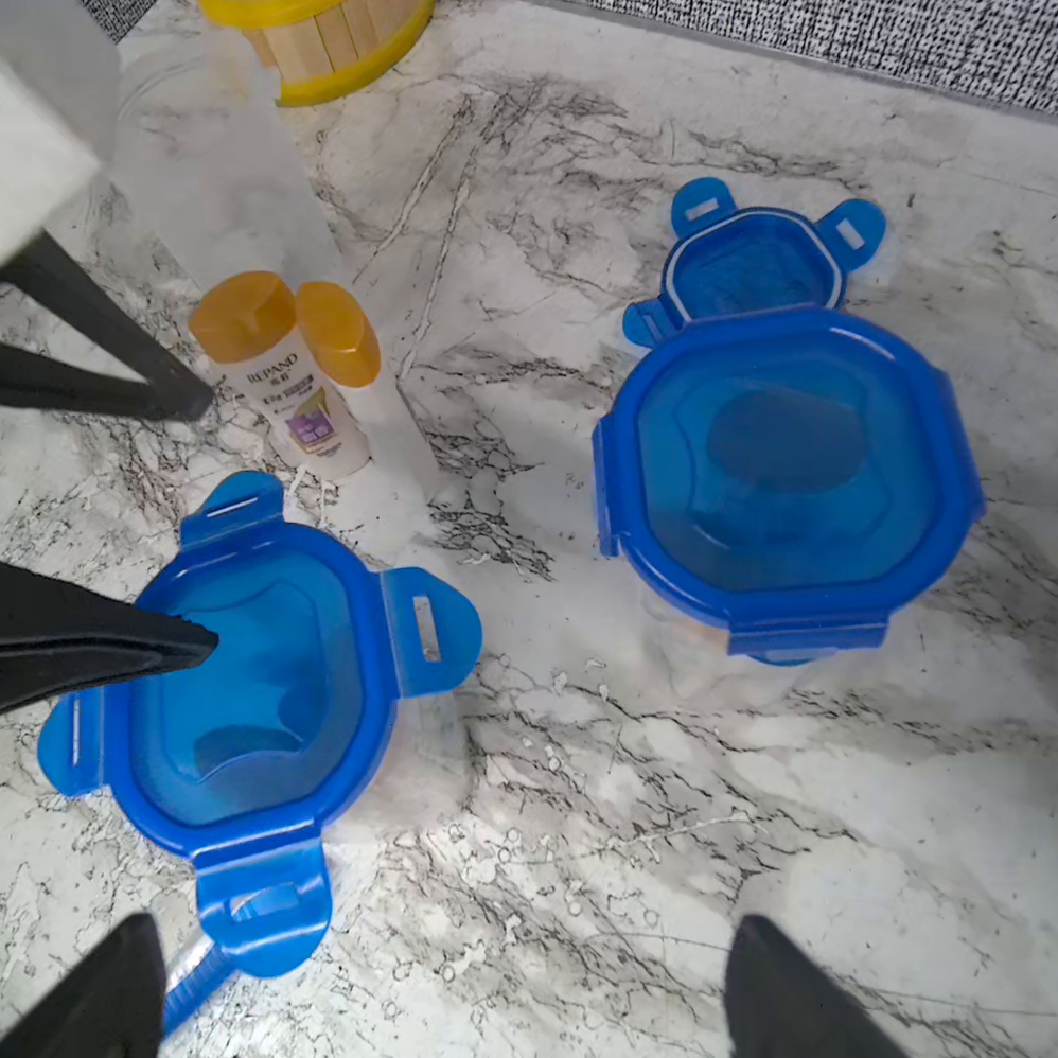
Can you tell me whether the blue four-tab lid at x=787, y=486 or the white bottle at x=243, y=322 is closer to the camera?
the blue four-tab lid
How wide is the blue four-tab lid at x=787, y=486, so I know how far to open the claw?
8.6 cm
